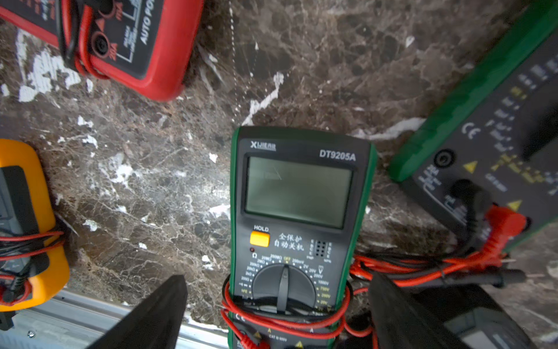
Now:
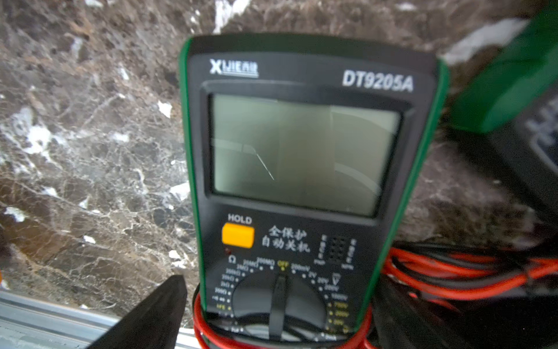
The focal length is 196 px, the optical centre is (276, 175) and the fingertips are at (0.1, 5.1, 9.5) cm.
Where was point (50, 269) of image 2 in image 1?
[105, 269]
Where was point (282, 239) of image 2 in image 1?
[287, 241]
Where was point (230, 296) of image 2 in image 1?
[251, 282]
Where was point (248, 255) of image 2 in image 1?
[265, 252]
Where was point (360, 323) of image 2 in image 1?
[339, 303]
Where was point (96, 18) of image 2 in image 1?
[178, 105]
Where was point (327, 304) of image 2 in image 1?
[315, 288]
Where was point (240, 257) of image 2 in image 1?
[259, 254]
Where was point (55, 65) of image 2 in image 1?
[146, 129]
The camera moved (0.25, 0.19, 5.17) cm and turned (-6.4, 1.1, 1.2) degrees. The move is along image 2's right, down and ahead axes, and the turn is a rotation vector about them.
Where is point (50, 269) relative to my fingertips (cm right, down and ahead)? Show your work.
Match in image 1: (105, 269)
Lens distortion: small
Without the rotation = (105, 269) rotated by (6.4, -1.1, -1.2) degrees = (108, 248)
Parallax in x = 108 - 50 = 58 px
Pixels from centre = 108 - 276 = -168 px
Depth = (focal length * move right - pixels from centre * move ahead) / parallax = (196 * 0.25 - (-168) * 5.17) / 58 = (49 - (-868.56)) / 58 = 917.56 / 58 = 15.8 cm
Right of the camera ~ -18.3 cm
Down from the camera ~ 7.1 cm
From the fingertips = (right, down, depth) - fingertips = (-18.3, 7.1, 15.8) - (0.1, 5.1, 9.5) = (-18.4, 2.0, 6.3) cm
Between the fingers? no
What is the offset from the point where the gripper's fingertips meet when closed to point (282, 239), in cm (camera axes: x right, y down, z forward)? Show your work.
Match in image 1: (287, 241)
Lens distortion: small, but non-square pixels can throw off triangulation
Estimated depth ~ 7.7 cm
Right of the camera ~ 0.2 cm
Down from the camera ~ 2.3 cm
From the fingertips = (right, down, depth) - fingertips = (0.2, 2.3, 7.7) - (0.1, 5.1, 9.5) = (0.1, -2.8, -1.8) cm
Between the fingers? no
